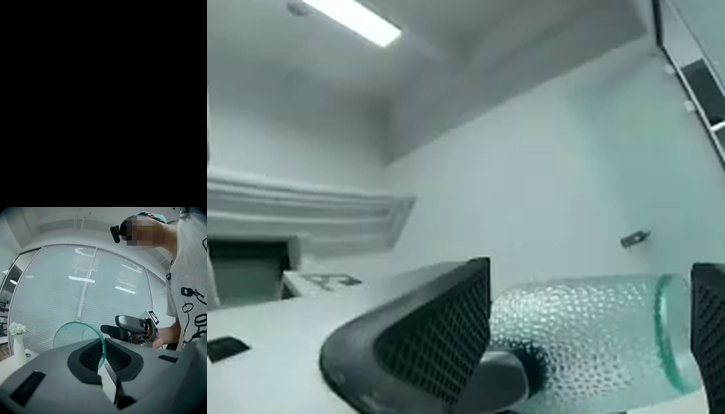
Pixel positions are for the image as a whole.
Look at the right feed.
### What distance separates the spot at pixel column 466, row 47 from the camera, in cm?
Estimated at 298.7 centimetres.

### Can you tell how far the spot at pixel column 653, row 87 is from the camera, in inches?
Its depth is about 72.1 inches.

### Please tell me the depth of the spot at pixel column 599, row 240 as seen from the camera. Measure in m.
I'd estimate 2.152 metres.

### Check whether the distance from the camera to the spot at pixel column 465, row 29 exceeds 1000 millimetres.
Yes.

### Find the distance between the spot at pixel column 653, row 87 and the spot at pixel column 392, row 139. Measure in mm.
It's about 2821 millimetres.

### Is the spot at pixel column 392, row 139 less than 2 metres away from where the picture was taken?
No.

